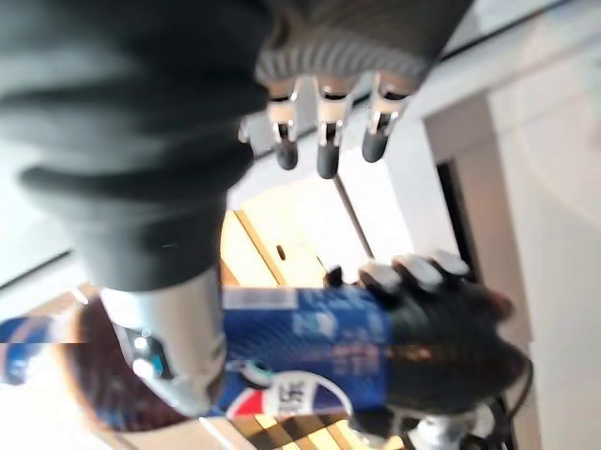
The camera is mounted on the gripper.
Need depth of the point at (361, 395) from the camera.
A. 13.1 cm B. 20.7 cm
A. 13.1 cm

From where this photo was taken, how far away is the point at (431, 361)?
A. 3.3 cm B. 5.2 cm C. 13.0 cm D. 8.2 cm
C. 13.0 cm

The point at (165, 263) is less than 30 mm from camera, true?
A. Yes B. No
B. No

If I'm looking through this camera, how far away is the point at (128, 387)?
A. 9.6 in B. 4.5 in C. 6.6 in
B. 4.5 in

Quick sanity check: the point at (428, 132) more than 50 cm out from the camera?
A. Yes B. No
B. No

